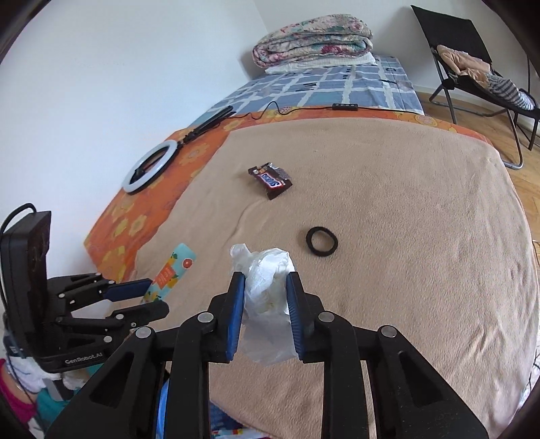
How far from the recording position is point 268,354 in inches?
4.60

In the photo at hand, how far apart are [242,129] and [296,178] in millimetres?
282

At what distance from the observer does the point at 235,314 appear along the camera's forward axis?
8.0cm

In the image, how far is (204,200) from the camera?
14.74 inches

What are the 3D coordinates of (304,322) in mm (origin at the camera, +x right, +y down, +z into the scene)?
(15, 37, 72)

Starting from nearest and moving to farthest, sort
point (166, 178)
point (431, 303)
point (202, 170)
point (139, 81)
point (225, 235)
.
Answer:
point (431, 303) → point (225, 235) → point (202, 170) → point (166, 178) → point (139, 81)

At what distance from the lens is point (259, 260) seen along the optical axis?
12.5 centimetres

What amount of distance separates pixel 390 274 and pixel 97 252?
0.704 metres

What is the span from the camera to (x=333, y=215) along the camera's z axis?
0.260m

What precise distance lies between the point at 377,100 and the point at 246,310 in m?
0.656

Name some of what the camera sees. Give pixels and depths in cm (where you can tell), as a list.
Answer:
- candy bar (271, 181): 32.1 cm
- tan blanket (405, 236): 20.7 cm
- white tissue (266, 290): 11.2 cm
- black hair tie (322, 242)

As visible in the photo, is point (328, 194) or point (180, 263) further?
point (328, 194)

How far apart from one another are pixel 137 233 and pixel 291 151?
38.6 cm

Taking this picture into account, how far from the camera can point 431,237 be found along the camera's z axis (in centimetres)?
19.2

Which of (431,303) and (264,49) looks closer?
(431,303)

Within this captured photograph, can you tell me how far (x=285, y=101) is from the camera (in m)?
0.655

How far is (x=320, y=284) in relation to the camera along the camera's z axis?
0.213m

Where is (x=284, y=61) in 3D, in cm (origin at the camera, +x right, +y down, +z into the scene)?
(11.4, -98.9, 97.7)
